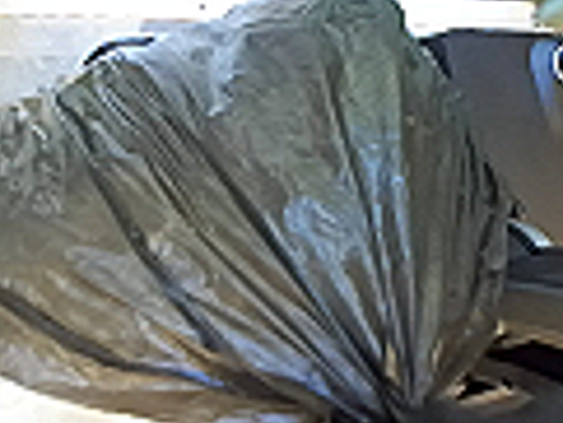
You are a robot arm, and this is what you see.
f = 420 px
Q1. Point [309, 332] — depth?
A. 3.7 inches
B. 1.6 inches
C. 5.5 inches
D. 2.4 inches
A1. C

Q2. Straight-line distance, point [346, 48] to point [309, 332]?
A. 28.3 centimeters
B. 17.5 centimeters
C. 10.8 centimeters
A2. C

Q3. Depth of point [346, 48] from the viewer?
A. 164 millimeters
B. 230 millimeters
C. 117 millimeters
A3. A

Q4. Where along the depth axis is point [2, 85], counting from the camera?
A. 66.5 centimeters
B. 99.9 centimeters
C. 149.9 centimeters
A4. A

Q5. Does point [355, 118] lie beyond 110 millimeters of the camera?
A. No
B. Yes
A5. B

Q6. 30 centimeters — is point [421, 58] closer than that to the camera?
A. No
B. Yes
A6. B

